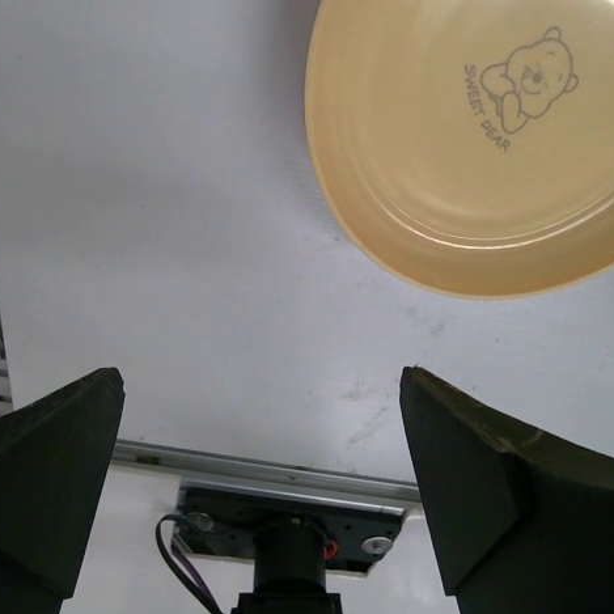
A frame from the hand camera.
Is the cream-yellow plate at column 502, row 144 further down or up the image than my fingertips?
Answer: up
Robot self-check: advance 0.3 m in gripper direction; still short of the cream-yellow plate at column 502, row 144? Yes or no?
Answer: no
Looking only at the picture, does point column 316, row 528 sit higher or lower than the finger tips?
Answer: lower
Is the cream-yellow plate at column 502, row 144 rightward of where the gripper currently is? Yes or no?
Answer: yes
